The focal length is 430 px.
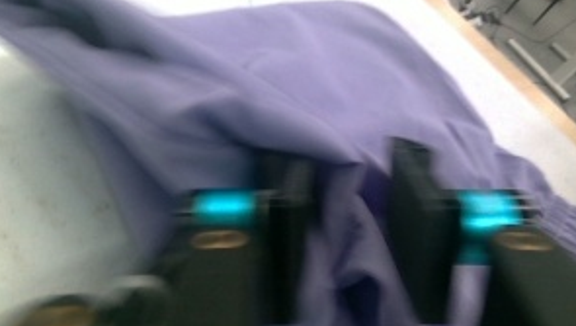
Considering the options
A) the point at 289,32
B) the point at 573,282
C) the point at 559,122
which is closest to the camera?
the point at 573,282

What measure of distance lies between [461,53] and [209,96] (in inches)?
10.65

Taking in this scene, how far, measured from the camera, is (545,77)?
2.379 meters

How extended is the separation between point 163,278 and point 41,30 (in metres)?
0.087

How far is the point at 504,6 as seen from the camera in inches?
118.25

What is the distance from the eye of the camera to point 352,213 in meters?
0.111

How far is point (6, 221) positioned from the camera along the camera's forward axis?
109mm

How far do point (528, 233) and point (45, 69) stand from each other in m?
0.113

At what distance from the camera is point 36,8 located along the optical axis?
121 millimetres

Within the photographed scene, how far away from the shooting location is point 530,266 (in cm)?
6.4

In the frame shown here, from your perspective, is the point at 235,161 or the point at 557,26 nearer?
the point at 235,161

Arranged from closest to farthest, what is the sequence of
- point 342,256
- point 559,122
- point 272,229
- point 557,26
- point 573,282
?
1. point 573,282
2. point 272,229
3. point 342,256
4. point 559,122
5. point 557,26

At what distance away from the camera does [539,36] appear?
2.953 meters

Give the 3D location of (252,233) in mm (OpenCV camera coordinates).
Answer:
(-6, 13, 76)

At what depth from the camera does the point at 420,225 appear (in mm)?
84

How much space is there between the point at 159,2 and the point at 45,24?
0.080 m

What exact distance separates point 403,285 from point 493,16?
9.961 ft

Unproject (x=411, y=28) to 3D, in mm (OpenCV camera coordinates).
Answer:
(90, -98, 305)

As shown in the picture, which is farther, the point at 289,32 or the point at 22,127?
the point at 289,32

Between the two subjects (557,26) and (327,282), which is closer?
(327,282)

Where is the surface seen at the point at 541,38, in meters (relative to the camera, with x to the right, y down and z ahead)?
(1.817, -0.894, 2.946)

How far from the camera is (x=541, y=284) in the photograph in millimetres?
60

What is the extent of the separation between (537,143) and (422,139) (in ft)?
0.480
